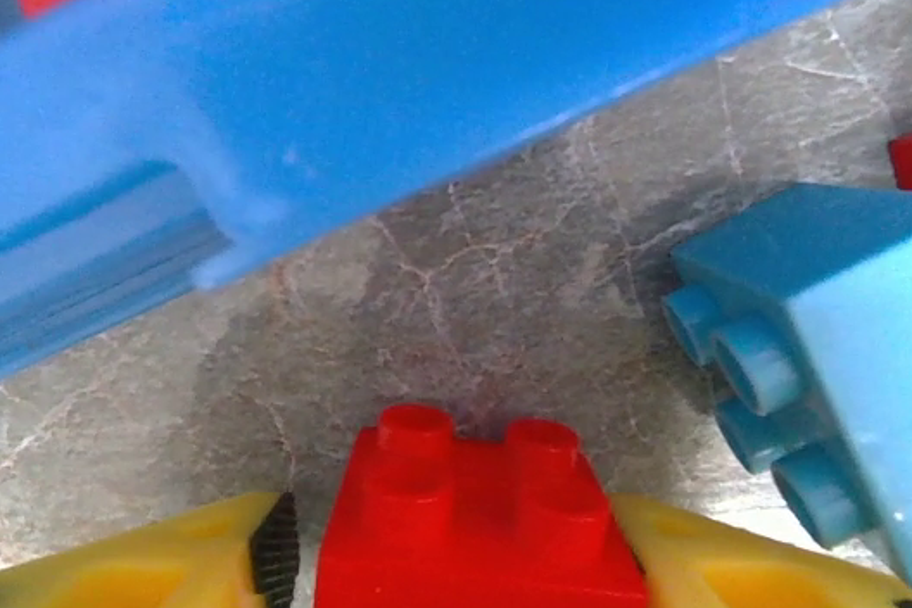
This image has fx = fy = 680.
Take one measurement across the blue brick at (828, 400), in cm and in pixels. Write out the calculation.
True size ~ 3.8 cm
Opposite edges: (828, 187), (828, 546)
Size in the image = 546 - 187 = 359 px
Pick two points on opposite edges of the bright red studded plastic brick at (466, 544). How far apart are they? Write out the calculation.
True size ~ 3.2 cm
Opposite edges: (323, 544), (626, 544)
Size in the image = 626 - 323 = 303 px
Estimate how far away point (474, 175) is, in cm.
8.8
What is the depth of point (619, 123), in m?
0.09
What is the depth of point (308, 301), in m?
0.09
